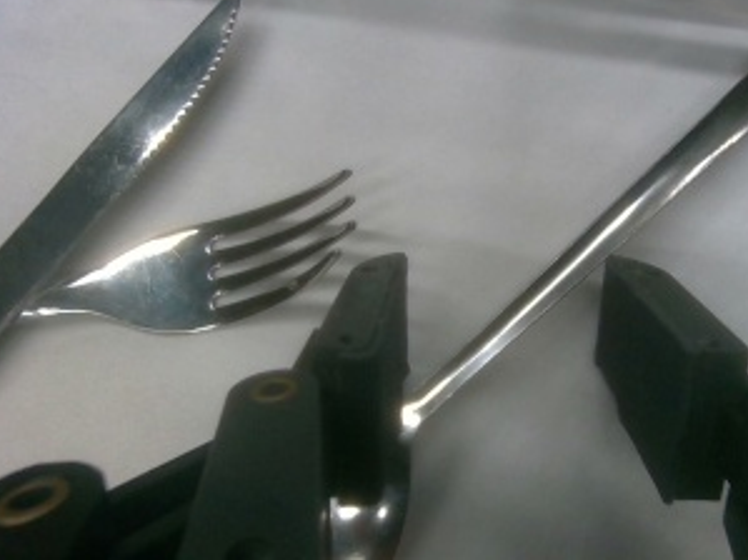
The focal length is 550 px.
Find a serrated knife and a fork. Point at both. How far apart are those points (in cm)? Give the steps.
Serrated knife: at (23, 266), depth ≈ 11.8 cm
Fork: at (168, 288), depth ≈ 11.9 cm
Offset in the image plane ≈ 3.2 cm
Depth offset = 11.9 - 11.8 = 0.1 cm
Total distance = √(offset in the image plane² + depth offset²) = √(3.2² + 0.1²) = 3.2 cm
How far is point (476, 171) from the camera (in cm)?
12.1
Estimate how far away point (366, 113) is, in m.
0.127
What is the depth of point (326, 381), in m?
0.068
